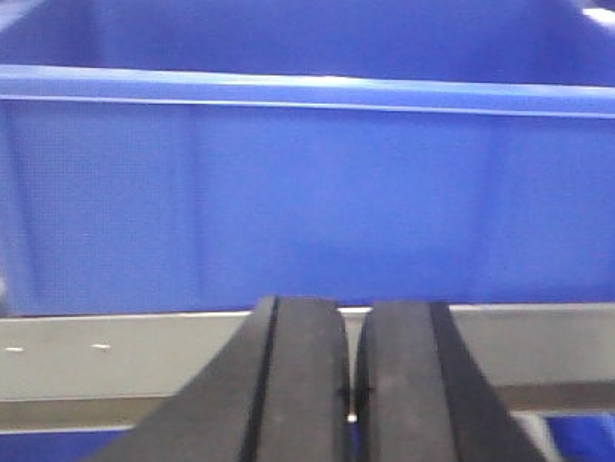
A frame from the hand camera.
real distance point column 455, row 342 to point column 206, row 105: 32.5 centimetres.
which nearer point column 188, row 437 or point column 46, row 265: Point column 188, row 437.
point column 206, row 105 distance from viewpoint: 40.8 centimetres.
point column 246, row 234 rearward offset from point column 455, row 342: 35.0 centimetres.
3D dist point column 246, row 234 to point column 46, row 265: 12.7 centimetres.
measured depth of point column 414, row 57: 76.3 centimetres.
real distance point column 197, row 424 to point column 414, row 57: 72.1 centimetres.
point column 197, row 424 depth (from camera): 8.4 centimetres.
